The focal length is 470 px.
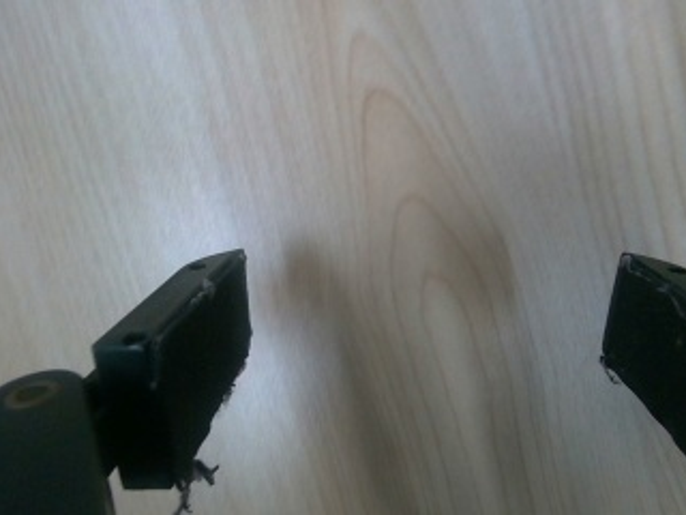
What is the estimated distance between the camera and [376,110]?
0.407 feet

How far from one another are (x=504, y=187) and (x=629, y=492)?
0.094 meters

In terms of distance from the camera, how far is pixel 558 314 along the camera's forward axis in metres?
0.124

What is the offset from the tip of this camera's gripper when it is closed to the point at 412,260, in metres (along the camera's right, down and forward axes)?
(0.001, -0.006, 0.014)

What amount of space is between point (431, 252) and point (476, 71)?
0.164 feet

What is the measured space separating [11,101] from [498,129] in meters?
0.129

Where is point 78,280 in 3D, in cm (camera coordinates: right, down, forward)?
(-7.0, 0.6, 13.0)

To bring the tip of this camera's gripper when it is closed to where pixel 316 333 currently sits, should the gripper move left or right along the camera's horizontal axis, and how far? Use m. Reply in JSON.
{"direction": "left", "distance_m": 0.025}

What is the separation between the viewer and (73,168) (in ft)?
0.422

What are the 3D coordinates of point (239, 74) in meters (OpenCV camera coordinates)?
(-0.027, -0.049, 0.125)

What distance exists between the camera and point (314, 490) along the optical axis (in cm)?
13.0

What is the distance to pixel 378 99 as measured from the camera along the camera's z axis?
124 mm

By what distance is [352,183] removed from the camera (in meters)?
0.125

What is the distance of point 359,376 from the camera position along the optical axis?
0.128m

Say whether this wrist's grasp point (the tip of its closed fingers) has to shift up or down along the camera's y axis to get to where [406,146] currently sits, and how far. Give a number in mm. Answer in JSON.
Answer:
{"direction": "up", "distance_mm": 36}

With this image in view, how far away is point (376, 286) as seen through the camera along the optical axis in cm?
12.6

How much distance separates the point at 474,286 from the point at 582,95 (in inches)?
2.35

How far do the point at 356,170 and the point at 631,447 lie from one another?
11.0cm

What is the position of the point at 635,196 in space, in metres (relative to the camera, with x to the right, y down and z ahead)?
(0.081, -0.017, 0.122)

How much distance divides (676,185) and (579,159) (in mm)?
28

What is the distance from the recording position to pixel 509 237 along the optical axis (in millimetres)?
124

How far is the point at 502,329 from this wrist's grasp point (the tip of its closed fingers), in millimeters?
32
